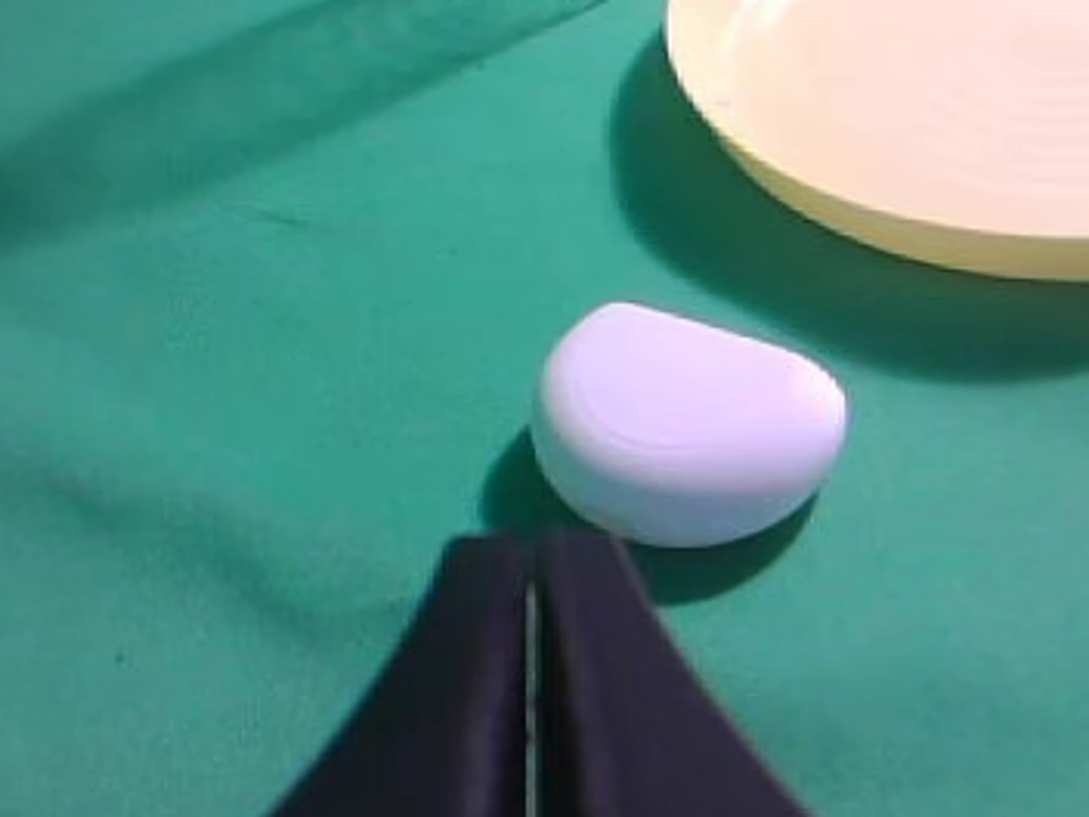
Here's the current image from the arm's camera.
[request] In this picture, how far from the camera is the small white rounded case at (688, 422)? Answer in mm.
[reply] Somewhere near 274 millimeters.
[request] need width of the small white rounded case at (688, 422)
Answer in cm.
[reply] About 5.6 centimeters.
